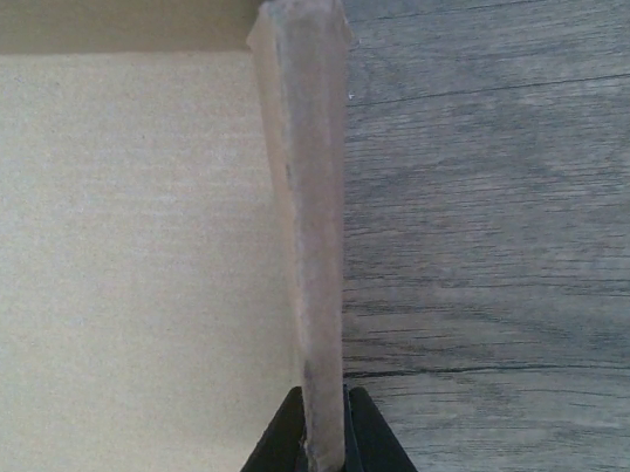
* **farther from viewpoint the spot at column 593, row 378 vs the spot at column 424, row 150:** spot at column 424, row 150
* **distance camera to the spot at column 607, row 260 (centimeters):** 16
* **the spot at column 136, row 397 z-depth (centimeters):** 17
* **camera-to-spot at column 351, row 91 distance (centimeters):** 20
